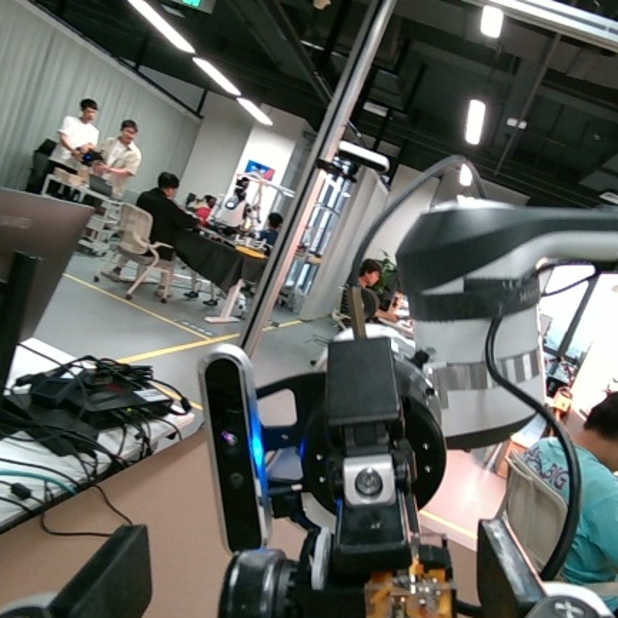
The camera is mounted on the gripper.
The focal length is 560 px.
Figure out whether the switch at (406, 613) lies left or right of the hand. right
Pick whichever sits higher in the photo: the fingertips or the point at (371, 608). the fingertips
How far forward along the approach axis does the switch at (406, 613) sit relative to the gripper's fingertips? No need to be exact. 7 millimeters
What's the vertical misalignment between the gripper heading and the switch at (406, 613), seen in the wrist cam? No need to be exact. 30 millimeters down
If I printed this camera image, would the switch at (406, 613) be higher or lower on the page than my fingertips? lower
